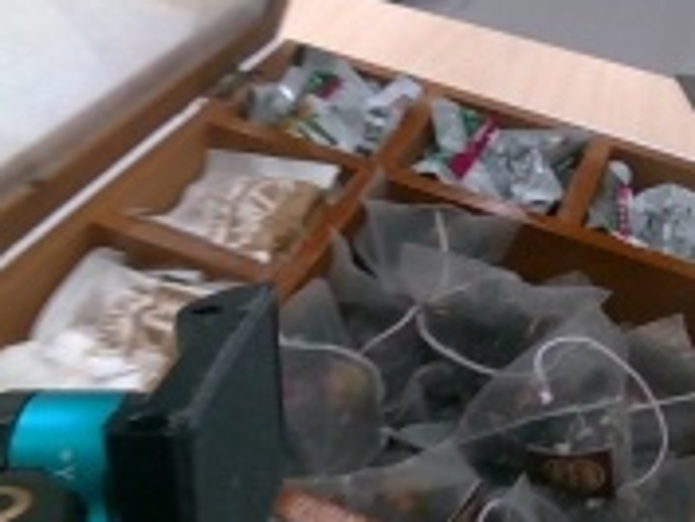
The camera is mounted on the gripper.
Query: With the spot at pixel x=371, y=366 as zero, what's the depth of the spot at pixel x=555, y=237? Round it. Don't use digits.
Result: Two inches.
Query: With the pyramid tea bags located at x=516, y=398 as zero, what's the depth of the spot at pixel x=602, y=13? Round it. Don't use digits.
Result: Seventy-eight inches.
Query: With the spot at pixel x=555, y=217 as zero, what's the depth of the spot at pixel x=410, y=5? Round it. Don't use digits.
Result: Seventy-three inches.
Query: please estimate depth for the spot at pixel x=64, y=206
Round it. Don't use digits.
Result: Ten inches.
